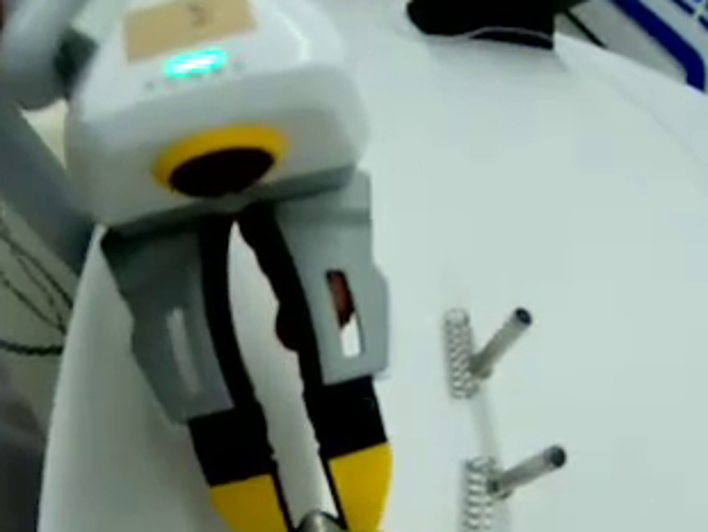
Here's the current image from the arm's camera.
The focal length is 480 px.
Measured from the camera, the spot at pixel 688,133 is 23.1 inches away.
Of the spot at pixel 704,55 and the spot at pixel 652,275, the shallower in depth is the spot at pixel 652,275.
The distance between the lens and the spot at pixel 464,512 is 8.7 inches.
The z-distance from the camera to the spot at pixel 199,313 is 5.3 inches.
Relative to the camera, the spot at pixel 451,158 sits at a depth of 15.5 inches.
